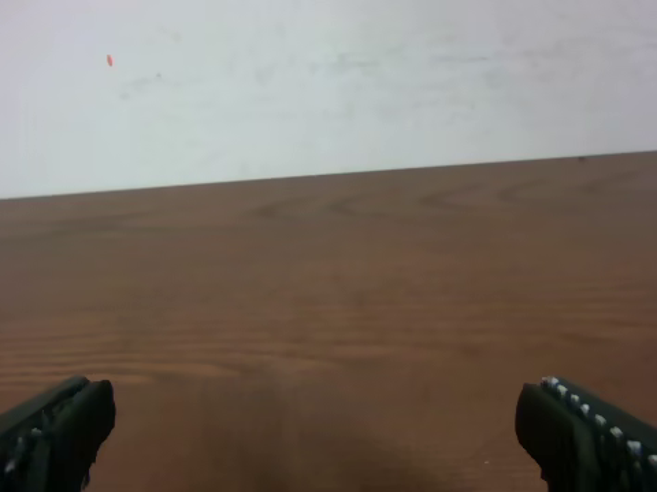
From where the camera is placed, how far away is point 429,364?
31.8cm

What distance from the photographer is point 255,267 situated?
16.98 inches

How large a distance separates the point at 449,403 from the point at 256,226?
0.953ft

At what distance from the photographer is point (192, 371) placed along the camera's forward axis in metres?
0.32

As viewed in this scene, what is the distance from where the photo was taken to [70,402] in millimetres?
80

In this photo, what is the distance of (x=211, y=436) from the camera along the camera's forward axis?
27.4cm

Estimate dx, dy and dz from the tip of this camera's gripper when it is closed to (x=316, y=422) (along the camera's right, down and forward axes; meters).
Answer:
(-0.004, 0.078, 0.185)

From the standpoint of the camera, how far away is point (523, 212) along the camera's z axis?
500 mm

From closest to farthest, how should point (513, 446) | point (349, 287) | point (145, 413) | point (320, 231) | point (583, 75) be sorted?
point (513, 446) → point (145, 413) → point (349, 287) → point (320, 231) → point (583, 75)

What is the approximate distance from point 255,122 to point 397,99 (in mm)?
185

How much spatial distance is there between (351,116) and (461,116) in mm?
148

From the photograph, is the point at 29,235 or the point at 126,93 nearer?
the point at 29,235

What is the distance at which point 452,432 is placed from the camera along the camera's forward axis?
272 mm

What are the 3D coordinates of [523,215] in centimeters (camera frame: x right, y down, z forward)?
(21.4, -3.4, 49.4)

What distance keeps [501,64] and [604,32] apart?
129 millimetres

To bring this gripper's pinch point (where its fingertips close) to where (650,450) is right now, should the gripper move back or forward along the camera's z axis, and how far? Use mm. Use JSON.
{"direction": "back", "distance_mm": 29}

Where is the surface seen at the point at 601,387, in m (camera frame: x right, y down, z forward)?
(0.180, 0.094, 0.295)

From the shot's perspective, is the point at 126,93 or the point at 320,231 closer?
the point at 320,231

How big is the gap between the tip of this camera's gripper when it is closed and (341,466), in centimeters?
18.6

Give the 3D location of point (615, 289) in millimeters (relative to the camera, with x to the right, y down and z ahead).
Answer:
(242, 36, 379)

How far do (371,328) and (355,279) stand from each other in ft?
0.22

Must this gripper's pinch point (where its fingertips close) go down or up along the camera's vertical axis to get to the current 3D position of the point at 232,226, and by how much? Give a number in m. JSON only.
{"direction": "up", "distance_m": 0.056}

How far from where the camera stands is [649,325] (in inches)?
13.44

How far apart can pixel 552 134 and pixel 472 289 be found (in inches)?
13.73

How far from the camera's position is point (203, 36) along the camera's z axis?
51.5cm

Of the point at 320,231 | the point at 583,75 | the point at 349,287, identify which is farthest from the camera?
the point at 583,75

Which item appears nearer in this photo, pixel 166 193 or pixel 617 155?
pixel 166 193
